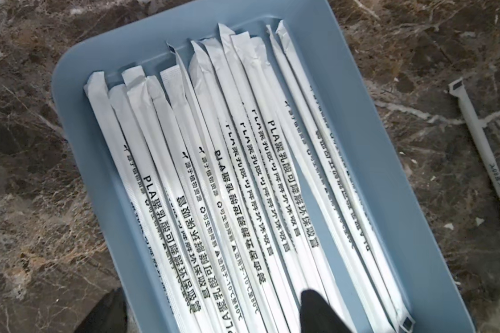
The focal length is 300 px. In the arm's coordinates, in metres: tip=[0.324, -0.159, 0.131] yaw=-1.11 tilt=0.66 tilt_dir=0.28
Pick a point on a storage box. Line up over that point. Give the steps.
Storage box: at (364, 114)
Where the gripper would land: (184, 244)
Offset right in the image: about 0.121 m
Offset up in the image: about 0.080 m
Image right, in the arm's axes = (cos(yaw), sin(yaw)) = (cos(-1.11), sin(-1.11)) = (0.445, -0.896)
Image up, in the arm's axes = (-sin(yaw), cos(yaw)) = (0.896, 0.445)
Move = offset right * image right + offset up * image up = 0.121 * (0.445, -0.896) + 0.080 * (0.896, 0.445) = (0.126, -0.073) m
Target = tip + move = (0.324, -0.159) + (0.126, -0.073) = (0.450, -0.232) m
Length of the move = sqrt(0.126^2 + (-0.073)^2) = 0.146 m
Lined up to begin with (within 0.02 m)? 0.146 >= 0.02, so no
